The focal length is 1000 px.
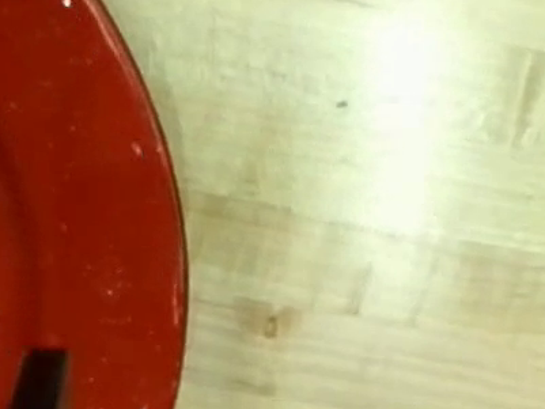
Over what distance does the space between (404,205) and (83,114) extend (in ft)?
0.300

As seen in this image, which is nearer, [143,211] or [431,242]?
[143,211]

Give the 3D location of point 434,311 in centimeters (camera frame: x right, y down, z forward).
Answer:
(4.4, 3.0, 27.9)

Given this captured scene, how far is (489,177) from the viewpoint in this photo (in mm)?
275

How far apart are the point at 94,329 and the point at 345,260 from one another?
7.2cm

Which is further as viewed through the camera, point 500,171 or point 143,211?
point 500,171

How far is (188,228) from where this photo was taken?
26.4cm

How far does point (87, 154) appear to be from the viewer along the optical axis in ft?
0.772

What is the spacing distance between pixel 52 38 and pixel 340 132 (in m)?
0.080

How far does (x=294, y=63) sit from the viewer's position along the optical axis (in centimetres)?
26.2

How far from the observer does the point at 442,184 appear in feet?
0.898

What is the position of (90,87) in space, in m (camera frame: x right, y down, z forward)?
(-0.043, -0.027, 0.232)

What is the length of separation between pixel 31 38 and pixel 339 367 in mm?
121

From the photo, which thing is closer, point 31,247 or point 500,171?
point 31,247

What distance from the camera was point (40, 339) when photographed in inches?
9.73

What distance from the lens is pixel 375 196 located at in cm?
27.1

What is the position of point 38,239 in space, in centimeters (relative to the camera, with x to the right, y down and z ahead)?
(-5.8, 0.9, 24.3)

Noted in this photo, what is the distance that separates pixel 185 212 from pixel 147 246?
0.026m

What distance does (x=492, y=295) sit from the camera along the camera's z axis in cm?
28.1

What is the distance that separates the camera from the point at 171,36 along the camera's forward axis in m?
0.256

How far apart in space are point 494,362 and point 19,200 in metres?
0.139
